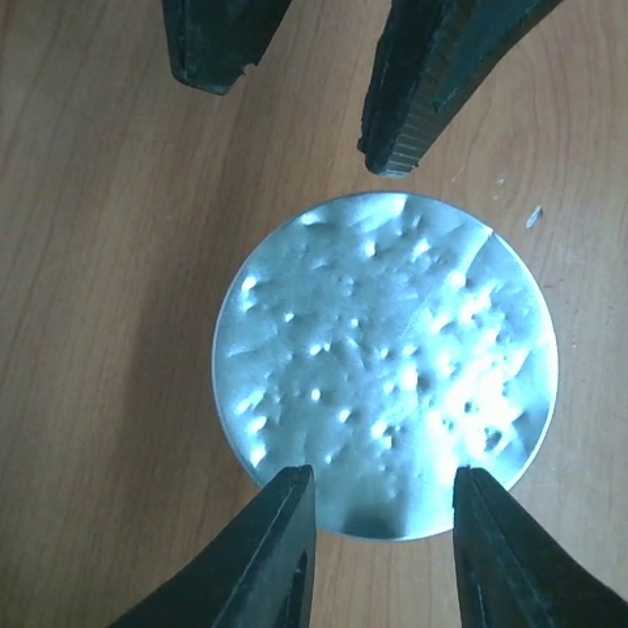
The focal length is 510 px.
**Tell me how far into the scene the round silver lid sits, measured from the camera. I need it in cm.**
around 12 centimetres

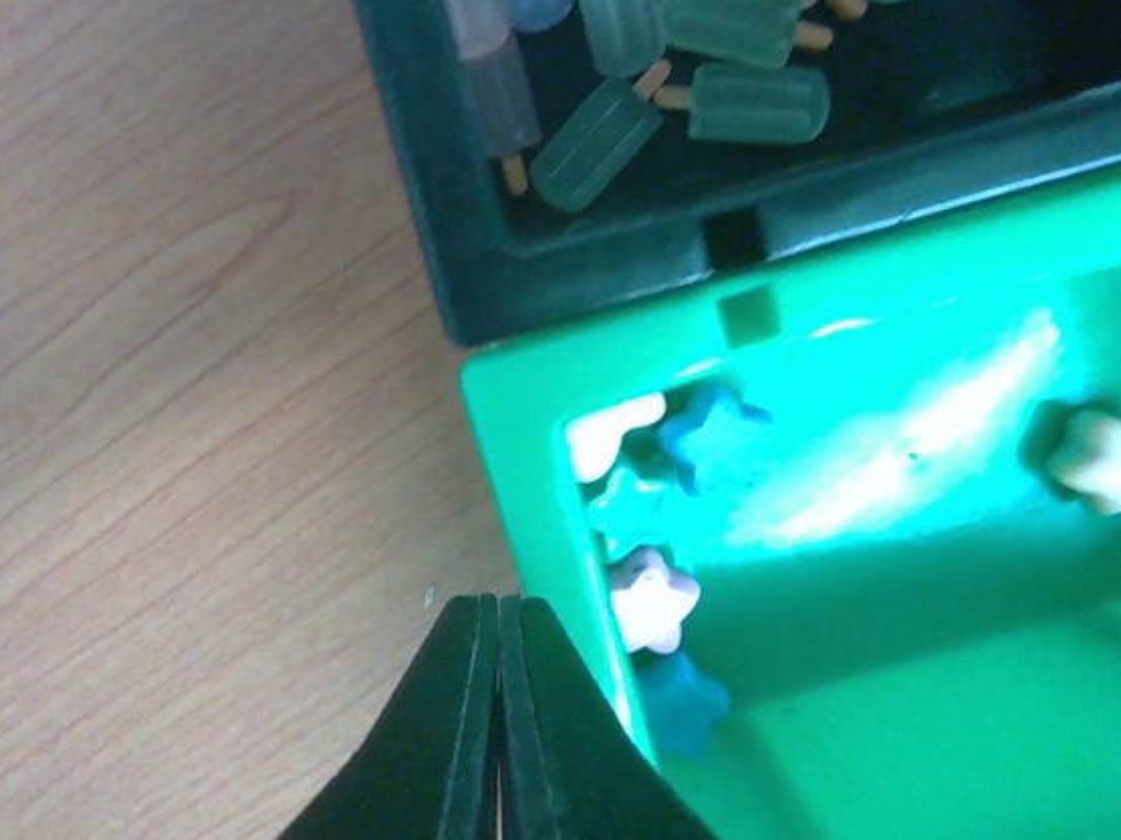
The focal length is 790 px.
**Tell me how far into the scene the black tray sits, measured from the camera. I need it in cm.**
around 16 centimetres

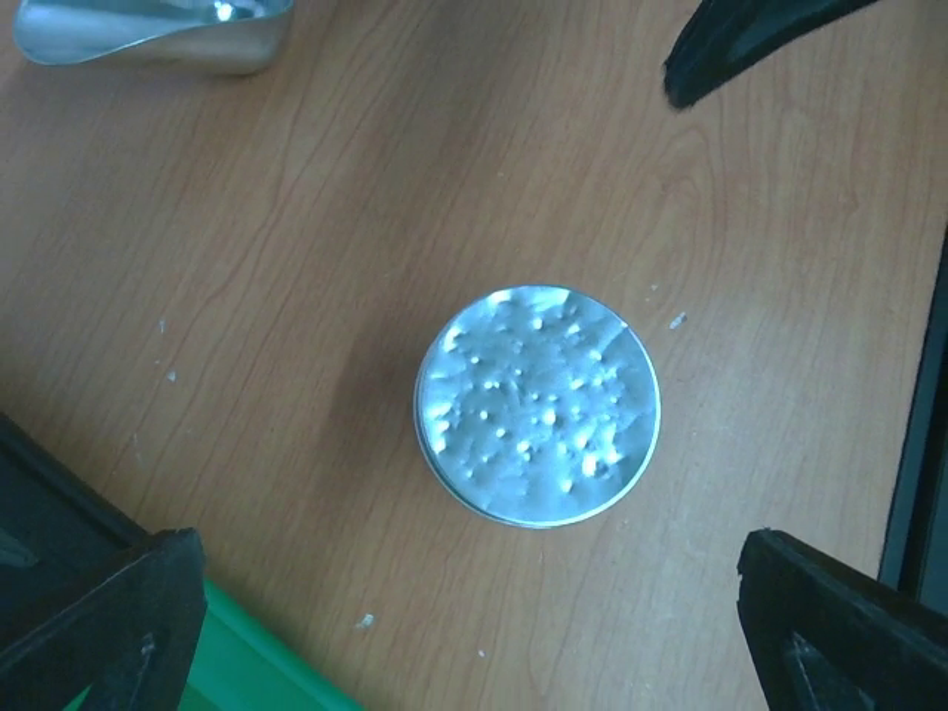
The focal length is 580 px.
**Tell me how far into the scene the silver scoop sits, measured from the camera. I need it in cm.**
around 25 centimetres

